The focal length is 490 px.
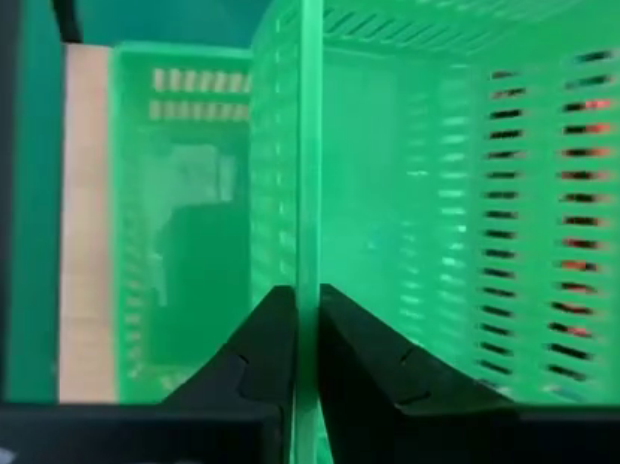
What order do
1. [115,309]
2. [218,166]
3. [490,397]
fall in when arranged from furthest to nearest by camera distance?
[218,166] → [115,309] → [490,397]

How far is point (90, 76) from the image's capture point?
23.8 centimetres

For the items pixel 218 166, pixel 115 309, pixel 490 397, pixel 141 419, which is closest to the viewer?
pixel 141 419

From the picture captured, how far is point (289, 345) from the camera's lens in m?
0.075

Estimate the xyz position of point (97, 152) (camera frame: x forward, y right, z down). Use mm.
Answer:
(232, -107, -40)

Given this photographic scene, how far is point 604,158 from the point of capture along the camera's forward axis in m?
0.165

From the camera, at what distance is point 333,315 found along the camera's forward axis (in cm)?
8.8

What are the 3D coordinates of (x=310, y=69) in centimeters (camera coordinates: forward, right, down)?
(9.7, 0.0, -3.3)

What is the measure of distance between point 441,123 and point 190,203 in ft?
0.397

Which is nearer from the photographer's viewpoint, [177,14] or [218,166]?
[218,166]

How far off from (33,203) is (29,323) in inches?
2.59

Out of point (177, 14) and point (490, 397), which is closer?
point (490, 397)

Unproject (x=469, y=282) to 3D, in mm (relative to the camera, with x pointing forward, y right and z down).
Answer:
(201, 62, 20)

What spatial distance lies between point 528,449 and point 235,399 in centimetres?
3.2

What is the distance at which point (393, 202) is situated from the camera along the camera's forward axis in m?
0.198

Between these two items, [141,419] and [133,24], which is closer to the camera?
[141,419]

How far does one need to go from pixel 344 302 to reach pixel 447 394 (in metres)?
0.036

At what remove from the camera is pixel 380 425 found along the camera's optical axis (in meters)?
0.065

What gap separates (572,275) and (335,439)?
0.401 feet

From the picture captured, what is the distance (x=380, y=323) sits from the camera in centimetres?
8.6

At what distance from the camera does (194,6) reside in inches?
12.29

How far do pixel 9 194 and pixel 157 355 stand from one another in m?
0.147

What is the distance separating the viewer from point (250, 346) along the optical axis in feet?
0.240
